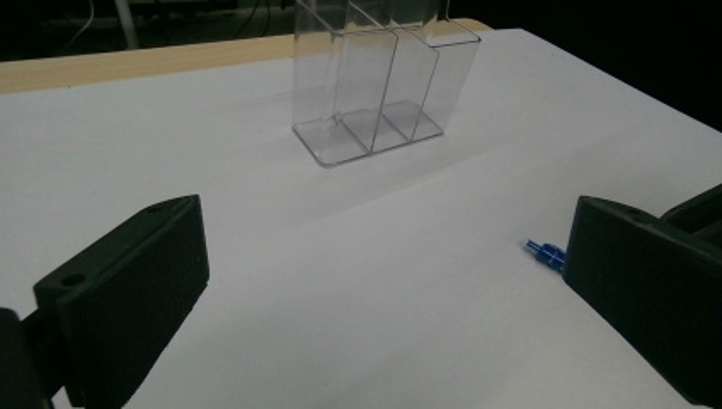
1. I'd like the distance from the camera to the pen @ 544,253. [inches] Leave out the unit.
9.6
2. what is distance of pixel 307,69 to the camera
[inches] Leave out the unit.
9.9
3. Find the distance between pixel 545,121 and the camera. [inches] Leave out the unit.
15.0
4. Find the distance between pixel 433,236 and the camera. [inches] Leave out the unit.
9.8
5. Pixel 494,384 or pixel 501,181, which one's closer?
pixel 494,384
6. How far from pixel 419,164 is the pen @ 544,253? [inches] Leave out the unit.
4.5
